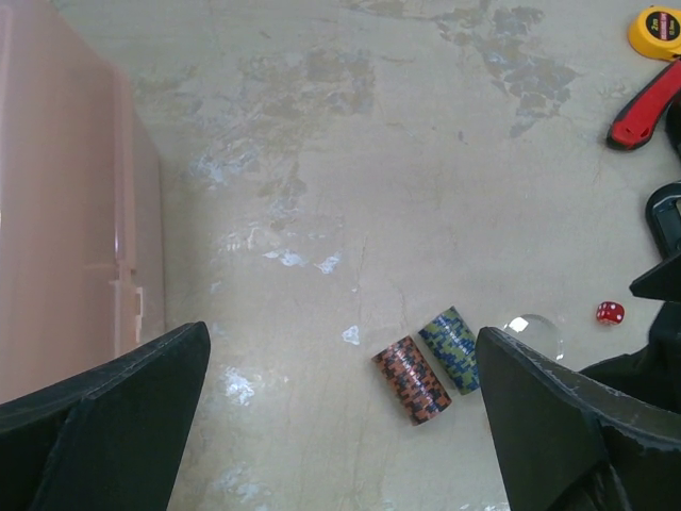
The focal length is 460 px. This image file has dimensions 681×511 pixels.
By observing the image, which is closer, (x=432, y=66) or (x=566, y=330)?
(x=566, y=330)

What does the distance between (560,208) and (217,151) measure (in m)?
0.351

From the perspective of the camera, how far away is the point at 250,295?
1.411 ft

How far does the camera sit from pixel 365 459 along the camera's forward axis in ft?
1.290

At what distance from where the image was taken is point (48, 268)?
10.12 inches

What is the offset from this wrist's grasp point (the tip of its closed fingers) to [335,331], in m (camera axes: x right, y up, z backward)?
(-0.004, -0.045, -0.273)

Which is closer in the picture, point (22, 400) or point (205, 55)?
point (22, 400)

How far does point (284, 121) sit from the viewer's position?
0.478m

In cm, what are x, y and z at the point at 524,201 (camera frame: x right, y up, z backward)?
(18.7, 5.4, -45.6)

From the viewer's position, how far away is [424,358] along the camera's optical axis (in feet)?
1.278

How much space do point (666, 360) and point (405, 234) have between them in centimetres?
26.6

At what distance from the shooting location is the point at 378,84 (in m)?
0.491

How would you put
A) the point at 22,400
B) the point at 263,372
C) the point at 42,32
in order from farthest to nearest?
the point at 263,372, the point at 42,32, the point at 22,400

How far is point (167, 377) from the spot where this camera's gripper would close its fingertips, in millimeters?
54

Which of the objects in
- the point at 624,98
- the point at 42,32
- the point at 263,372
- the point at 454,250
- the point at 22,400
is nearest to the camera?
the point at 22,400

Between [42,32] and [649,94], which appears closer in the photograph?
[42,32]

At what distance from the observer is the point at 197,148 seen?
1.539 ft

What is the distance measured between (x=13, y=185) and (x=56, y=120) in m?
0.063

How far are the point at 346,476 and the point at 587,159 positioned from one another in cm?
39.4

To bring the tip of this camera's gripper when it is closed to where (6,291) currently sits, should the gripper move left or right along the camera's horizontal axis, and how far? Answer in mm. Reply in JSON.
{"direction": "left", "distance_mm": 160}

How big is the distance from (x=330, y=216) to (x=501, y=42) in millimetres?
284

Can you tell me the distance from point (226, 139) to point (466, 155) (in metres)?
0.247

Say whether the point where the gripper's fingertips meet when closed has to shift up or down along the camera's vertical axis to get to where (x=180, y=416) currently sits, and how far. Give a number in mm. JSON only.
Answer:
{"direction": "down", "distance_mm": 18}

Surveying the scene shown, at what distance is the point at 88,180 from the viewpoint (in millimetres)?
308

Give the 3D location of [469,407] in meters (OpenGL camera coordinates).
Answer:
(0.116, -0.136, -0.404)

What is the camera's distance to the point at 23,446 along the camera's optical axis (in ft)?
0.226

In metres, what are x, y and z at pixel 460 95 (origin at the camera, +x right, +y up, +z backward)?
(0.130, 0.172, -0.488)
